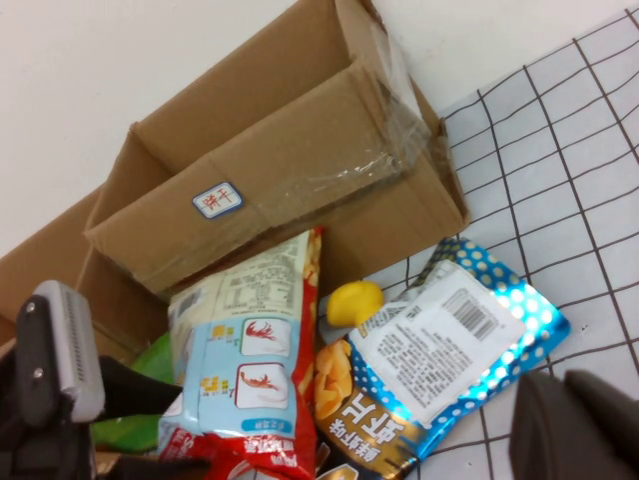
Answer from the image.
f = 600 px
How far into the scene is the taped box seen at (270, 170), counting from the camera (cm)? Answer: 46.1 cm
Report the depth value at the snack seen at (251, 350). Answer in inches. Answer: 16.9 in
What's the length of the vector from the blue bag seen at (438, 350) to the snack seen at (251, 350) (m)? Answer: 0.131 m
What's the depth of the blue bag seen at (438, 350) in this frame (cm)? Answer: 38.8 cm
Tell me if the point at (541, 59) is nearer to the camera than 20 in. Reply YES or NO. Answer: NO
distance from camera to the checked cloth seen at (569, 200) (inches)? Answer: 18.7 in
